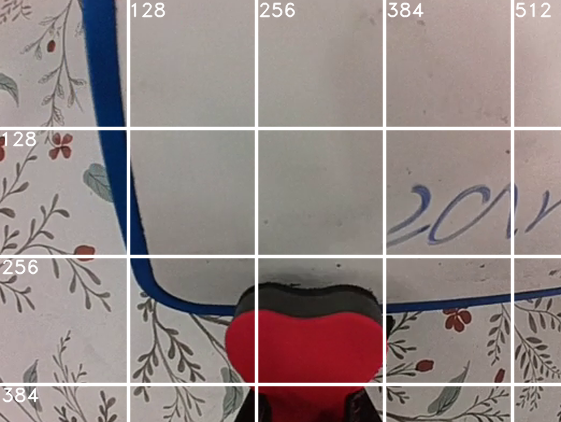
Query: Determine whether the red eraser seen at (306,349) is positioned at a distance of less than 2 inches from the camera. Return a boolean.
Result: false
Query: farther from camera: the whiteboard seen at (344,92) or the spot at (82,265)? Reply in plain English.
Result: Probably the spot at (82,265).
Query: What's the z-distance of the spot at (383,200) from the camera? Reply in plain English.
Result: The spot at (383,200) sits about 3.2 inches away.
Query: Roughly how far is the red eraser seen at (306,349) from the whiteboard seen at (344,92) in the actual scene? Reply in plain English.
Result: roughly 2.2 inches
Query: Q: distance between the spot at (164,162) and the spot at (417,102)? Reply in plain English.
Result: Close to 2.0 inches.
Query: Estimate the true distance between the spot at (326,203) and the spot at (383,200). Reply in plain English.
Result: It comes to 0.5 inches.
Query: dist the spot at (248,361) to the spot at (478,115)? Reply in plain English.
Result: Just about 2.9 inches.
